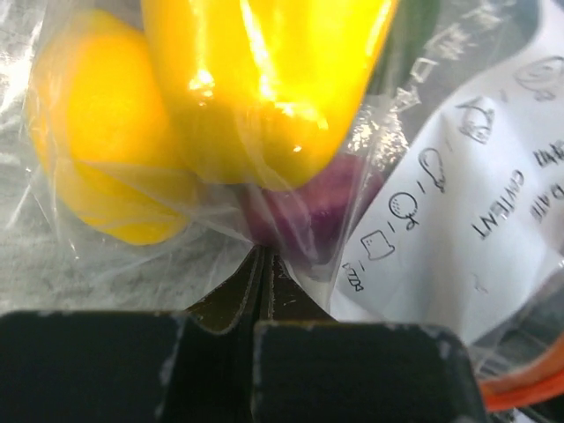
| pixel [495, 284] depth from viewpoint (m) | 0.110 |
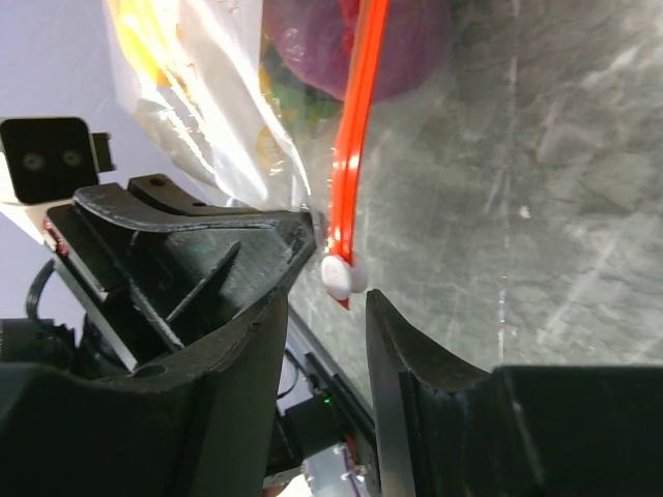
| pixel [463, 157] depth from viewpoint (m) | 0.195 |
